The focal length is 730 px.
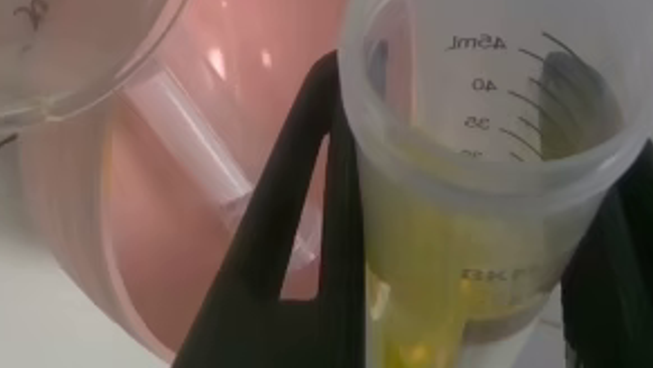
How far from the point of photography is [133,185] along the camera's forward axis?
263 millimetres

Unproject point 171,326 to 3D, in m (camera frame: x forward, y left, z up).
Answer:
(0.227, 0.045, -0.042)

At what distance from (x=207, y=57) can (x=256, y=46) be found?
0.020 m

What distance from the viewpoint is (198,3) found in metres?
0.255

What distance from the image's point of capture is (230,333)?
0.078 m

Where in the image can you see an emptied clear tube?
[187,133]

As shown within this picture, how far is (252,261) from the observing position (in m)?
0.086

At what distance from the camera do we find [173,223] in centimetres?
27.2

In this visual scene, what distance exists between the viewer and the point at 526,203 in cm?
8.2

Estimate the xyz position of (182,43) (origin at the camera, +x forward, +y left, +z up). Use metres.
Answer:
(0.260, 0.050, 0.050)

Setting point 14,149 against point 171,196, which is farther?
point 171,196

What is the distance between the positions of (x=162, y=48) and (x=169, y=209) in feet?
0.191

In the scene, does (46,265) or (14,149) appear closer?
(14,149)

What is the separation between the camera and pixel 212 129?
27.0cm

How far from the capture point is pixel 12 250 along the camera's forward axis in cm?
24.5

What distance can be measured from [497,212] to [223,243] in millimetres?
199
